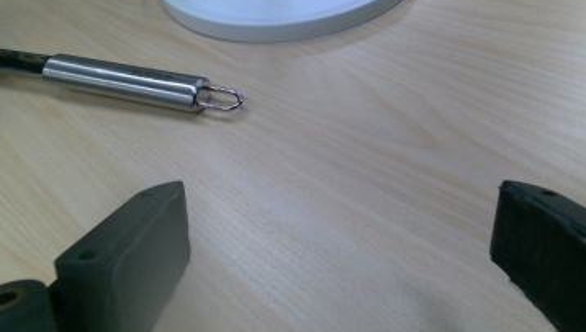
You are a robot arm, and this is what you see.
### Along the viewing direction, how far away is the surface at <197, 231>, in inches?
Close to 6.1 inches.

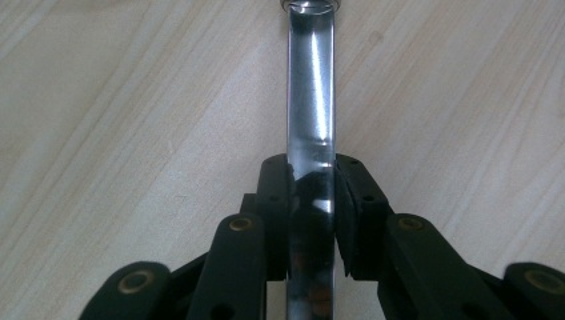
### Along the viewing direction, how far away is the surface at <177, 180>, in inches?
Close to 4.4 inches.

